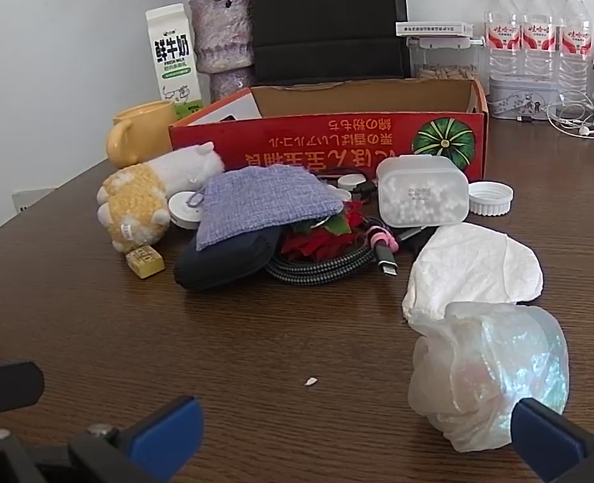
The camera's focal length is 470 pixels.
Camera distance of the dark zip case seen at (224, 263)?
Approximately 29.2 cm.
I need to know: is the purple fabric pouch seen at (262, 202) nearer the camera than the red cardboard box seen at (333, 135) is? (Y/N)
Y.
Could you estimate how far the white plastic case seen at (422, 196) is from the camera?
The depth is 31.8 cm.
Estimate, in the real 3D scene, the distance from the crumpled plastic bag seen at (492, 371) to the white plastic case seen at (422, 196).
They're about 19.2 cm apart.
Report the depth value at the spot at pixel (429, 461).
I'd say 17.2 cm.
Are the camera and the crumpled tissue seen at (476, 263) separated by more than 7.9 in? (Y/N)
Y.
